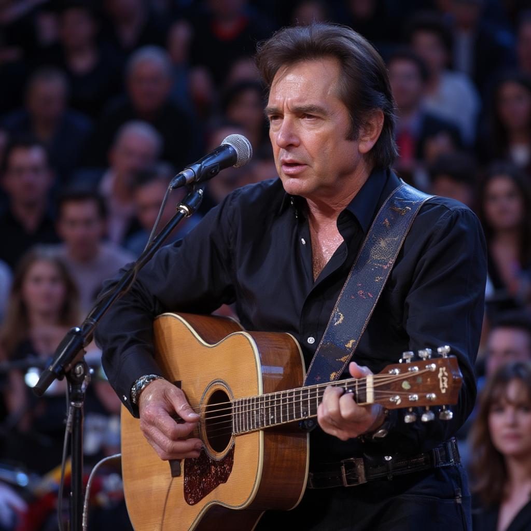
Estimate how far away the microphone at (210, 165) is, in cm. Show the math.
Edge pixels: (172, 189), (244, 135)
True size across the view: about 29.5 cm
Size in pixels = sqrt((244 - 172)^2 + (189 - 135)^2) = 90 px
Focal length: about 1840 px
Distance from the camera = focal length * true size / size in pixels = 1840 * 29.5 / 90 = 603.1 cm
